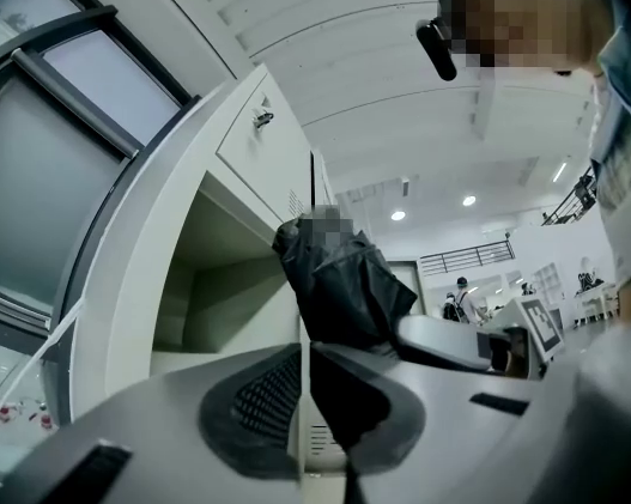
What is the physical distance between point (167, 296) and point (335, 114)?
67.22 inches

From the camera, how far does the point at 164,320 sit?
0.385 m

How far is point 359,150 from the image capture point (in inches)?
65.25

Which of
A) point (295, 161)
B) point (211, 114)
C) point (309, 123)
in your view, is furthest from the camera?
point (309, 123)

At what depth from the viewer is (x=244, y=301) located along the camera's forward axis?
15.79 inches

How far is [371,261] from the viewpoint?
130mm

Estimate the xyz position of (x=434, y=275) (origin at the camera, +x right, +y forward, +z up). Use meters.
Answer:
(3.764, 5.191, -0.737)

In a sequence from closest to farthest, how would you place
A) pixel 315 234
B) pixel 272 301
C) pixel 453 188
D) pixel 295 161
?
pixel 315 234, pixel 272 301, pixel 295 161, pixel 453 188

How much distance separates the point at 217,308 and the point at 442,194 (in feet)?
17.867

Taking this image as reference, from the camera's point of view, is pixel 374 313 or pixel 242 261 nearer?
pixel 374 313

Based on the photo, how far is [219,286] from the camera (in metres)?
0.454

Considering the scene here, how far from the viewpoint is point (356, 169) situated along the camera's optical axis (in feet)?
5.986

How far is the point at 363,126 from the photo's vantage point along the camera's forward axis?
1432 millimetres

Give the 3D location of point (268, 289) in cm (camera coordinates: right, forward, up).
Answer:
(-10.4, 39.1, -8.4)

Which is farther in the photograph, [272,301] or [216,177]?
[272,301]

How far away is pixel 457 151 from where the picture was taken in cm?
153.0

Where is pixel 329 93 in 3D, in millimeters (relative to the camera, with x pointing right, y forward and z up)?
(129, 1178, 1254)

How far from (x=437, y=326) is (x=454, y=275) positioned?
6.473 metres

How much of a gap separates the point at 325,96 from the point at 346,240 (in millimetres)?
1617

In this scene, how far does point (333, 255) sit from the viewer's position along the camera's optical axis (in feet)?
0.441

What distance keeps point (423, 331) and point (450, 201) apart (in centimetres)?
581.0

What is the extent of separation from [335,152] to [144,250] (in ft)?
6.237

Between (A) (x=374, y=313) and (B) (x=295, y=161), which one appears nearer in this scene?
(A) (x=374, y=313)
